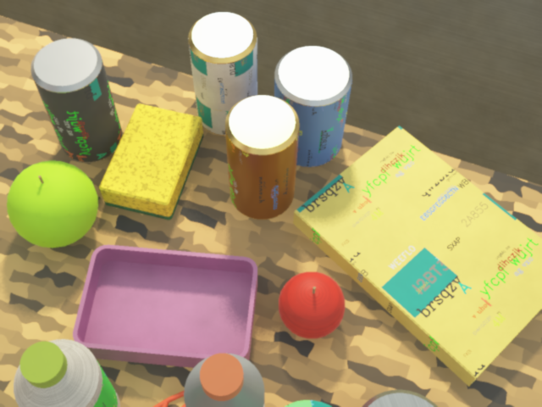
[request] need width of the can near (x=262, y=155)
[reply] around 63 mm
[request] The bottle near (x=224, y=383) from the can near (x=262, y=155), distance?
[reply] around 211 mm
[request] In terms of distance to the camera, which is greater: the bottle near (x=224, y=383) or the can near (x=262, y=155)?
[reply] the can
